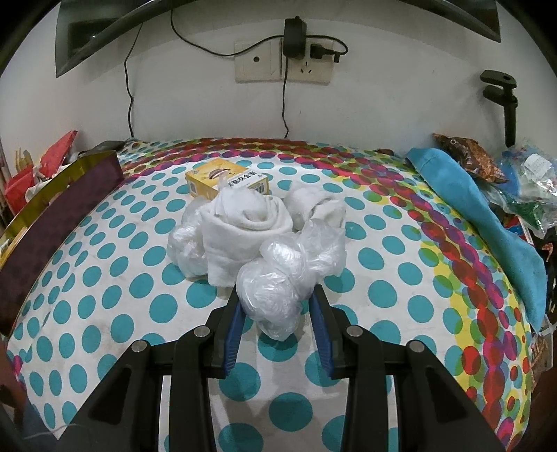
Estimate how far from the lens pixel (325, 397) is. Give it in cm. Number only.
9.6

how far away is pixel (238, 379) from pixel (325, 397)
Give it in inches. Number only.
2.1

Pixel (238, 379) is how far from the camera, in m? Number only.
0.105

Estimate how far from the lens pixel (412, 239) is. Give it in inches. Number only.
7.5

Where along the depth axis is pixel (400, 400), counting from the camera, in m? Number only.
0.048

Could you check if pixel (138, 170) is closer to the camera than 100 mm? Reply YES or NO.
NO.

